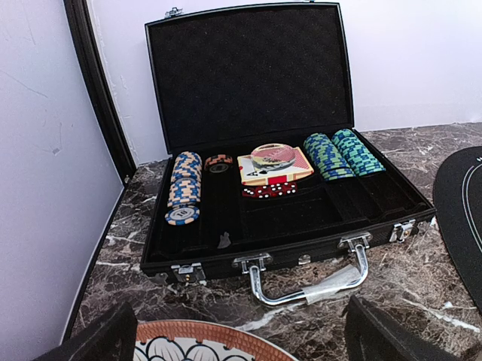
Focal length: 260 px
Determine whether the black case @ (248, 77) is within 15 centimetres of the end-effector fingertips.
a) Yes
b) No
b
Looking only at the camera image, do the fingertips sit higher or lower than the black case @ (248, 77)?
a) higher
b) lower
b
